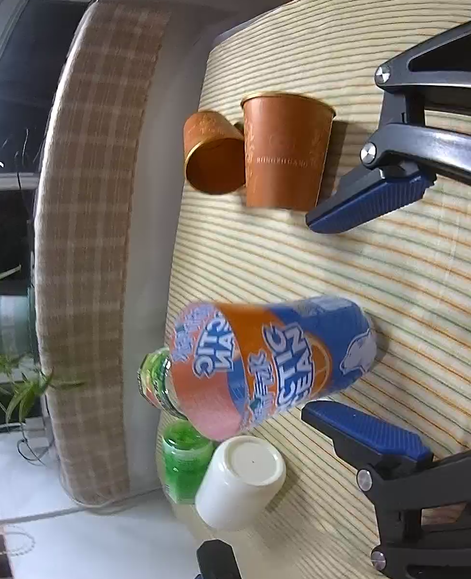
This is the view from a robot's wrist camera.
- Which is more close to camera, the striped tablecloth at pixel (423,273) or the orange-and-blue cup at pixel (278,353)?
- the orange-and-blue cup
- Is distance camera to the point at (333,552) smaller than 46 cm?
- yes
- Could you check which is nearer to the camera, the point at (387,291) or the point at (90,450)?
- the point at (387,291)
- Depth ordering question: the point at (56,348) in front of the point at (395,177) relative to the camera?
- no
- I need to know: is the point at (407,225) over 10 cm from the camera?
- yes
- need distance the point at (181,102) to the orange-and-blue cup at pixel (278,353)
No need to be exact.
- 43 cm
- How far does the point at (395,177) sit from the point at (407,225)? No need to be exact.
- 12 cm
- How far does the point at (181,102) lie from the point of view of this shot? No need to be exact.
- 39 cm
